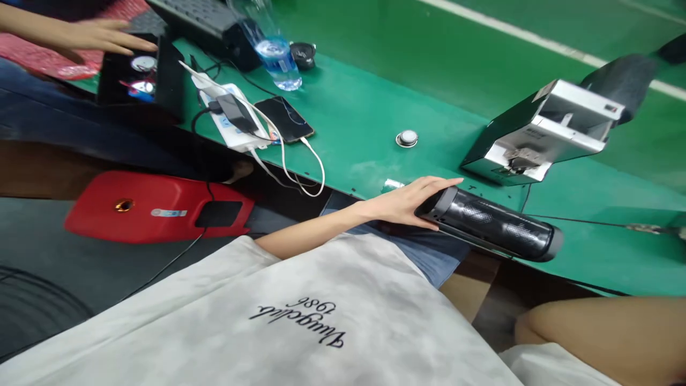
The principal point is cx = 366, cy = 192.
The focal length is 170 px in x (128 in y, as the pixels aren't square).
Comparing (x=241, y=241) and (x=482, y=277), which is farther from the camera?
(x=482, y=277)

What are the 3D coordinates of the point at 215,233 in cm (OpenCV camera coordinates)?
(-74.4, 27.0, 83.2)

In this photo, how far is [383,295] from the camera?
266 millimetres

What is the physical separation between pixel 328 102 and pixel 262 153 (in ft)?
0.75

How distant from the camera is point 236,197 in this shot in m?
0.91

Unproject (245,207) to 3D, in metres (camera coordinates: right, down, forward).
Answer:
(-0.694, 0.114, 0.967)

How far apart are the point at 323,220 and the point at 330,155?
19.5cm

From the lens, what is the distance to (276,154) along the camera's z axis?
37.9 centimetres

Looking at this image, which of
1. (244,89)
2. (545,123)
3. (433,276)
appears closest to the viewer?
(545,123)

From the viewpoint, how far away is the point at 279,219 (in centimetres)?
104.4

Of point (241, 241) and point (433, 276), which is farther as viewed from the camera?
point (433, 276)

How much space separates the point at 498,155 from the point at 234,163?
122.2cm

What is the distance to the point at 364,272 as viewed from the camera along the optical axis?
0.31m

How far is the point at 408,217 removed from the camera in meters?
0.31

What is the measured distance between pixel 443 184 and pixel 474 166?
14.7 centimetres

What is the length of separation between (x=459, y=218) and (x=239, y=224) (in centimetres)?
112.8

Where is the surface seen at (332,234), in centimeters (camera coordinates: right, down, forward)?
(-6.7, 11.2, 33.7)

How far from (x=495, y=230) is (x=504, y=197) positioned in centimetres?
17.0

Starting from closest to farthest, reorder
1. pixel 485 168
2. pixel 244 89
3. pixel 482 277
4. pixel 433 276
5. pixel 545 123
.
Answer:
pixel 545 123
pixel 485 168
pixel 244 89
pixel 433 276
pixel 482 277

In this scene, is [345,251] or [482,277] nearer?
[345,251]

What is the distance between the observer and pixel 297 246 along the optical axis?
1.066ft

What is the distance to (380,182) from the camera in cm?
37.9

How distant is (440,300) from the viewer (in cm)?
30.5
